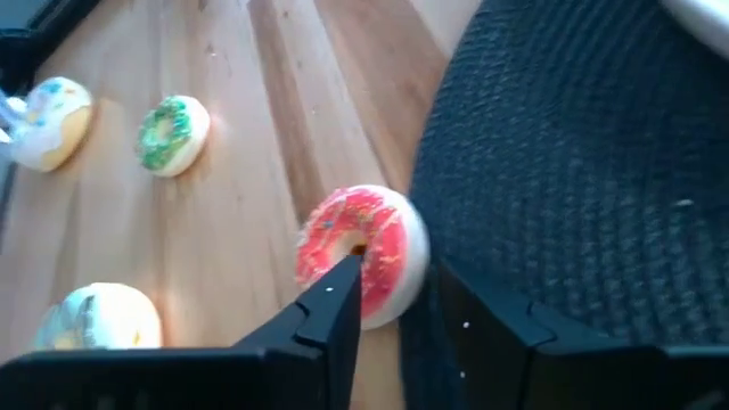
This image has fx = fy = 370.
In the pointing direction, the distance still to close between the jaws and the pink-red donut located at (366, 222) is 0.011 meters.
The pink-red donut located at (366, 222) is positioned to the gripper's left.
